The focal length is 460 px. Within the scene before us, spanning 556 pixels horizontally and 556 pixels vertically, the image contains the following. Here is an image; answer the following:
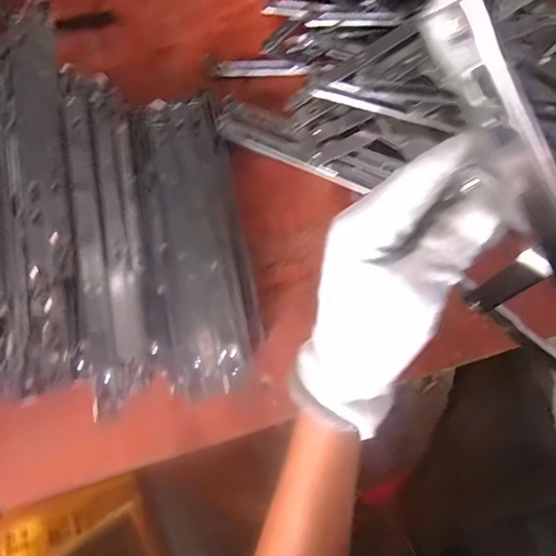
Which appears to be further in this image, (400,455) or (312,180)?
(400,455)

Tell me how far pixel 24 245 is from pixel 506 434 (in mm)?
541

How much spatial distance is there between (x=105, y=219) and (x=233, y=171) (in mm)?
141

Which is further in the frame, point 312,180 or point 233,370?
point 312,180

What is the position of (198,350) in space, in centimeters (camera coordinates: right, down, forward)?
(-7.1, 6.5, 41.3)

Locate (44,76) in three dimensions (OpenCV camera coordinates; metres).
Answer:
(-0.223, -0.192, 0.437)

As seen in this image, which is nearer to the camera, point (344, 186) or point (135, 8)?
point (344, 186)

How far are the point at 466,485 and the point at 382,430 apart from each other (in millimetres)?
107

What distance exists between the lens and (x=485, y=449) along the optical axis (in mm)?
532

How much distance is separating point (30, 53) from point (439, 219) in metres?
0.422

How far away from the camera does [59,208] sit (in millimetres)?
412

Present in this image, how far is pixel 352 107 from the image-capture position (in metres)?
0.467

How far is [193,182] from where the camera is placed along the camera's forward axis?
1.501 feet

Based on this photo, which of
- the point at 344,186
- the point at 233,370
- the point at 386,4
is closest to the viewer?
the point at 233,370

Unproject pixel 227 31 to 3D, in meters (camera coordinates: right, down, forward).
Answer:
(-0.063, -0.311, 0.579)

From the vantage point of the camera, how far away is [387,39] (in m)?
0.517

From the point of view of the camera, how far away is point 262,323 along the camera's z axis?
43.8 centimetres

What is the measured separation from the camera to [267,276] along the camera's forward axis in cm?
45.2

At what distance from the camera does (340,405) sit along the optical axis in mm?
234

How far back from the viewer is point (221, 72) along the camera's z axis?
54.7 cm

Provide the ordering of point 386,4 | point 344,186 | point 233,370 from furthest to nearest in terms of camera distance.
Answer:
point 386,4, point 344,186, point 233,370

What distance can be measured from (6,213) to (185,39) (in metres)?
0.333

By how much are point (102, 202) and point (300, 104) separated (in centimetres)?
22.5
